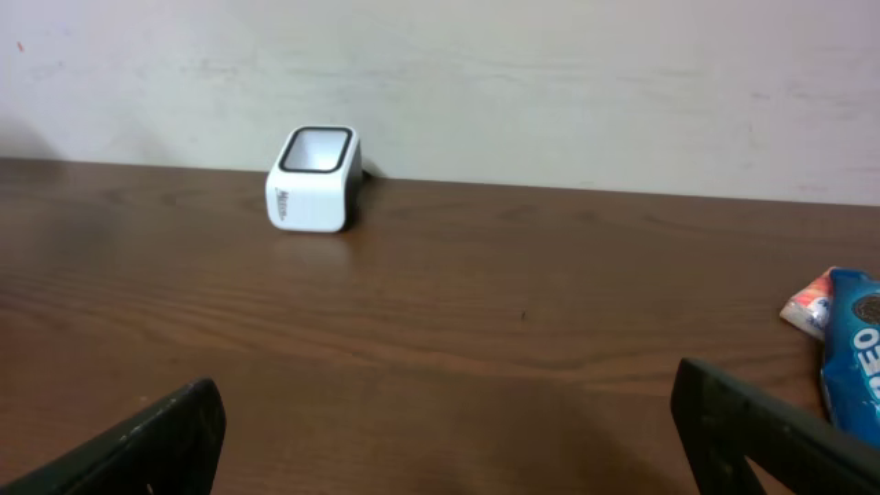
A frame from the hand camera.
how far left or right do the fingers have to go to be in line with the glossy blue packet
0.270m right
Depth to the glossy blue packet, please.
~0.289m
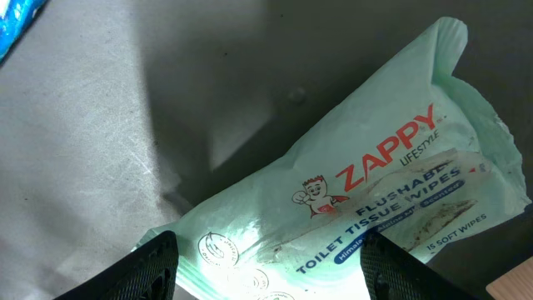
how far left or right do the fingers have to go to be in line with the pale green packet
0.044m right
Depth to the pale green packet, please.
~0.081m
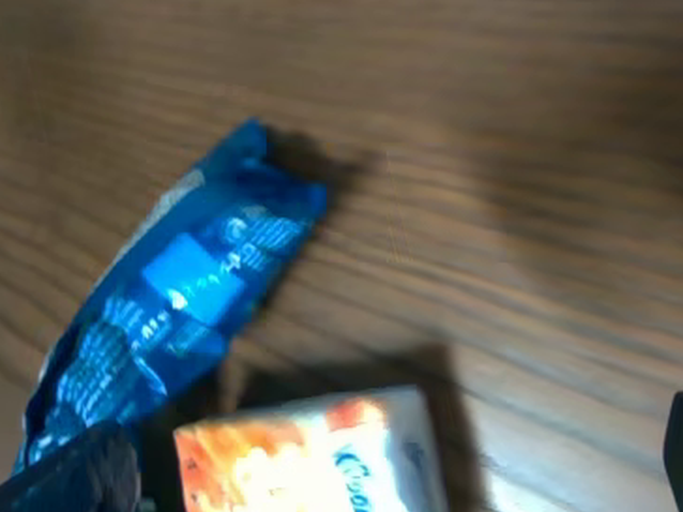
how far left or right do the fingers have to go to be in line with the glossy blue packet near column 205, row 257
0.047m left
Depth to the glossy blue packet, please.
~0.162m
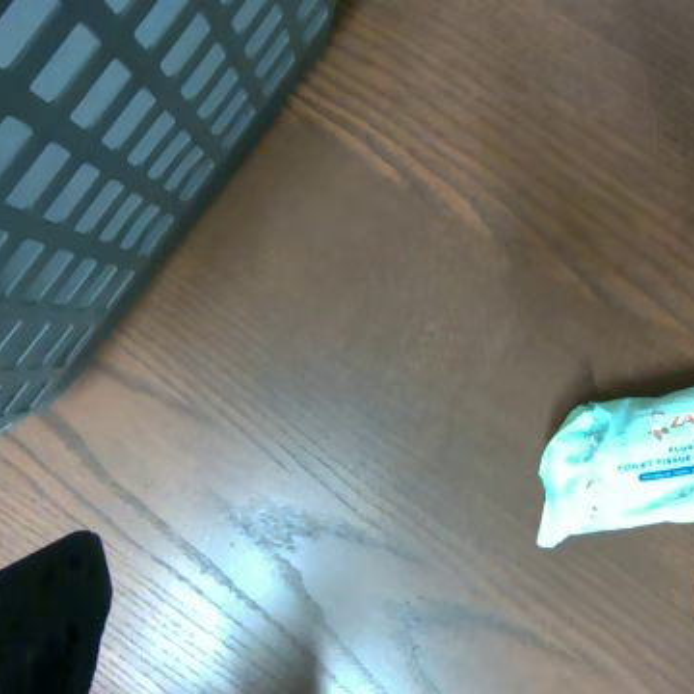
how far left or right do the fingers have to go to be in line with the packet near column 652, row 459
0.136m right
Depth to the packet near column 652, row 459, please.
~0.338m
